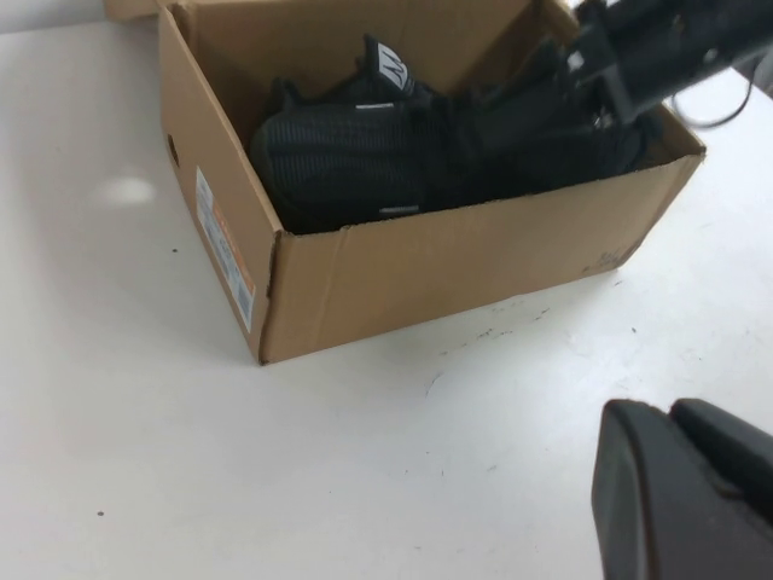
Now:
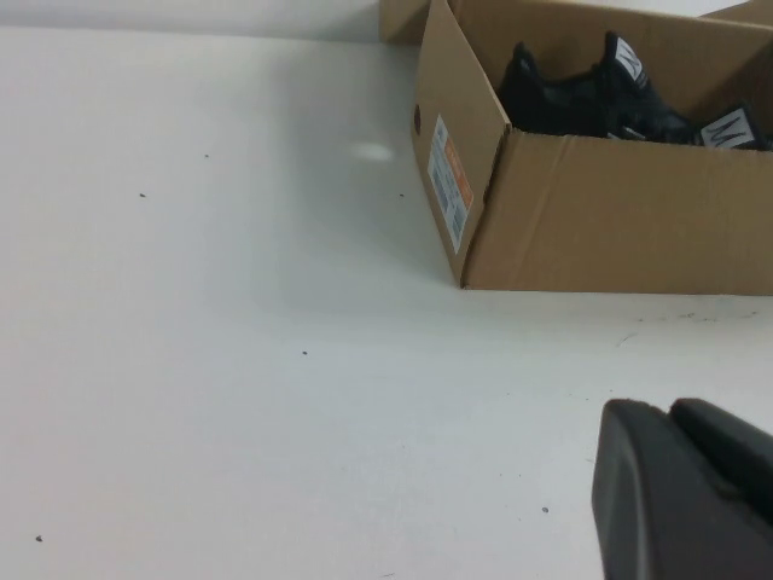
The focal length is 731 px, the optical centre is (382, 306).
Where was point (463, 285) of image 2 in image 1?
[262, 363]
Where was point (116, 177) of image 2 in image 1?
out of view
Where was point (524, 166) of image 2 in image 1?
[303, 263]
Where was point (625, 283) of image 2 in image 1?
[424, 315]
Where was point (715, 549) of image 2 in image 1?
on the gripper
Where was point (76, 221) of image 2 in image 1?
out of view
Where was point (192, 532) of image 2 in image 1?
out of view
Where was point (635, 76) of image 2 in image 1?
[402, 85]
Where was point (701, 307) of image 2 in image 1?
[496, 319]
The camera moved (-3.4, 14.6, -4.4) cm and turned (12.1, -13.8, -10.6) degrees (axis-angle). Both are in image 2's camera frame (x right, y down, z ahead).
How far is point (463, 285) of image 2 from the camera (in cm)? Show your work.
Match in image 1: (262, 363)
Lens distortion: small
Corrected for the turn = (262, 363) rotated by (-12.1, 13.8, 10.6) degrees = (414, 514)
Shift in y = 514 - 285 = 229 px
Pixels from centre = 514 - 306 = 208 px
Depth = (focal length × move down - pixels from centre × move ahead) / shift = (731 × 14.6 - 208 × (-4.4)) / 229 = (10672.6 - (-915.2)) / 229 = 11587.8 / 229 = 50.6 cm
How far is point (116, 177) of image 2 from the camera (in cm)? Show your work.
Match in image 1: out of view, so can't triangulate
Estimated depth ≈ 53.3 cm
